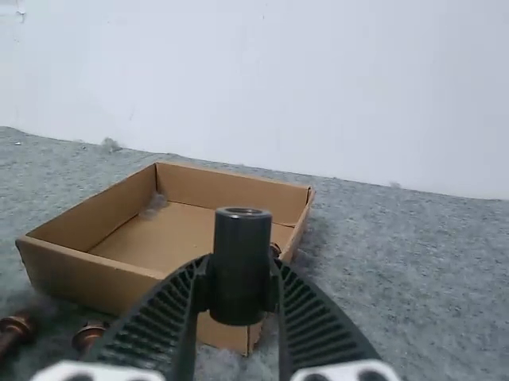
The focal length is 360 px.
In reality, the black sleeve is 0.7 inches wide.
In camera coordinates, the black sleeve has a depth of 4.2 inches.
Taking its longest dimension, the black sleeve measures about 1.4 inches.
